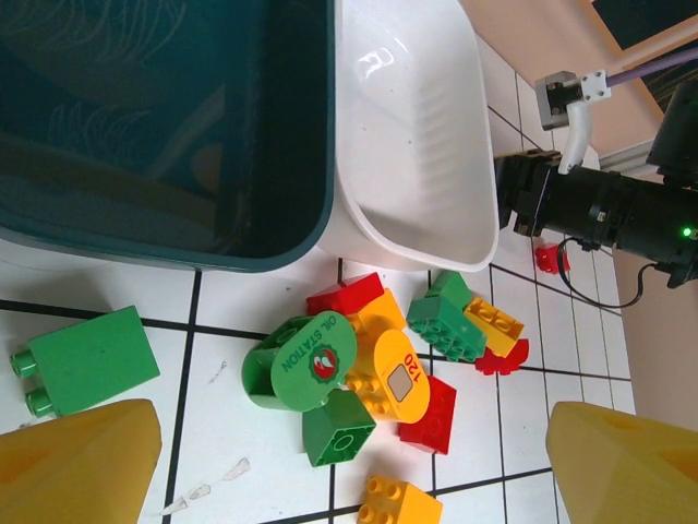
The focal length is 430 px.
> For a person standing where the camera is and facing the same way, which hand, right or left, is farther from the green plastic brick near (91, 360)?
Right
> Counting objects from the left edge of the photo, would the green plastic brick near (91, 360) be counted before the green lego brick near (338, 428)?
Yes
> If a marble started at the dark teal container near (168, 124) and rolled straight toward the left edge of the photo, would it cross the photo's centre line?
No
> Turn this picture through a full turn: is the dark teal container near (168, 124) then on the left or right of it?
Left
